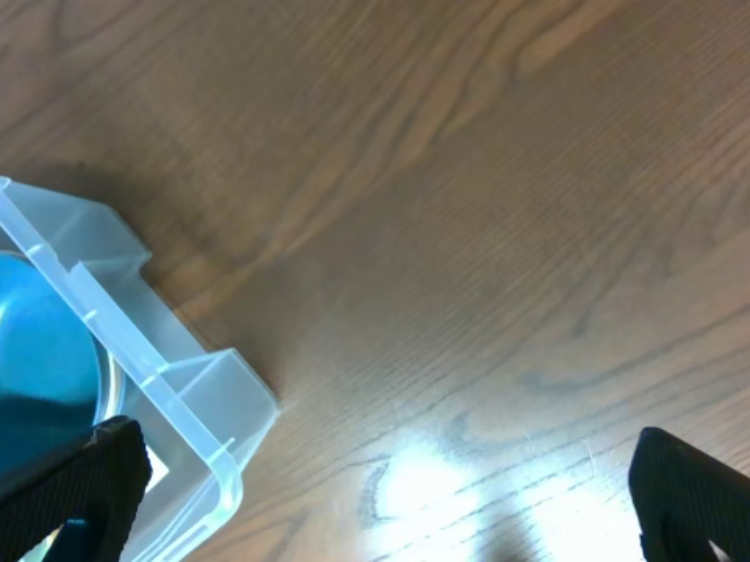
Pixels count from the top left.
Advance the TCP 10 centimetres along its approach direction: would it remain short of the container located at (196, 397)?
Yes
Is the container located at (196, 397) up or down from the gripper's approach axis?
Down
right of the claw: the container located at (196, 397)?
No
